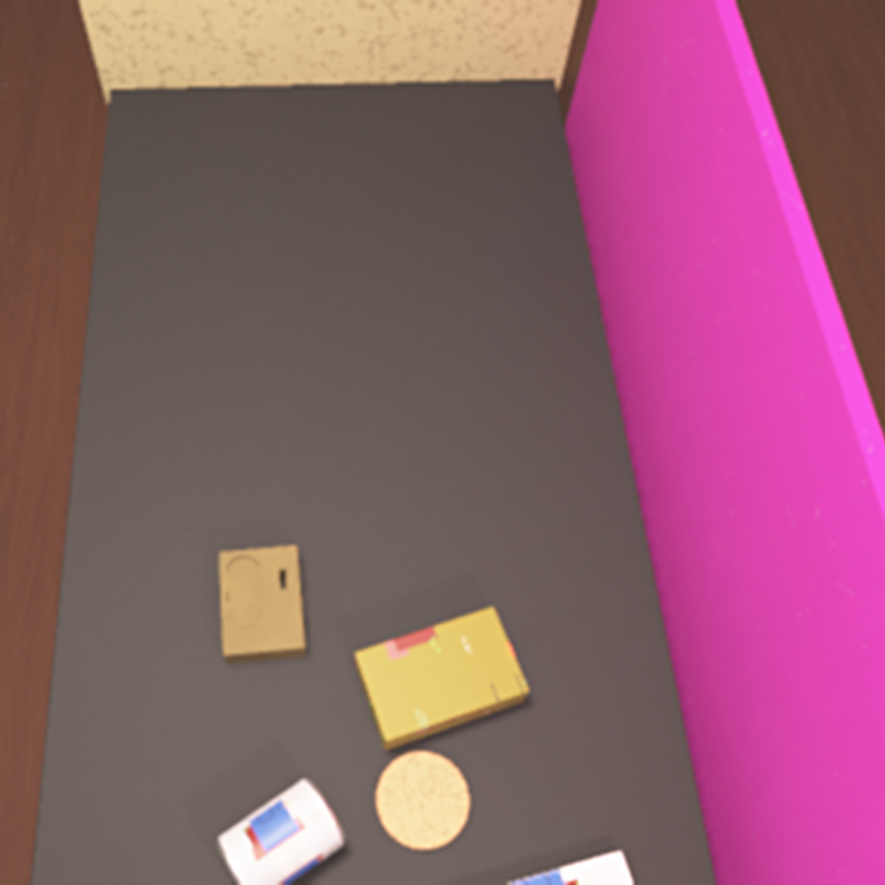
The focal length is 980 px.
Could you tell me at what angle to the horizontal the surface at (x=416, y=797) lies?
Around 0°
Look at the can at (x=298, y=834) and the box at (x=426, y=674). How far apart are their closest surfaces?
Around 3.4 in
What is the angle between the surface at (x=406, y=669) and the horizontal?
Around 0°
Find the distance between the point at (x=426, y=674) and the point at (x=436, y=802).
Around 5.2 in
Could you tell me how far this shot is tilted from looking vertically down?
Around 29°
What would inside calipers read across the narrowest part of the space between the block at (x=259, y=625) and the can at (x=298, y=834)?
Around 5.5 in
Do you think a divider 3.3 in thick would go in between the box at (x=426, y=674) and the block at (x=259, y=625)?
No
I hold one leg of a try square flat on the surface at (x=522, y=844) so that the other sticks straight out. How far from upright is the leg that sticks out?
Around 0°
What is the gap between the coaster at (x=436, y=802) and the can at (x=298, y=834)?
Around 1.8 in
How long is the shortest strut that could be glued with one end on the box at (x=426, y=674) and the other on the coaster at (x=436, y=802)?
Around 0.5 in
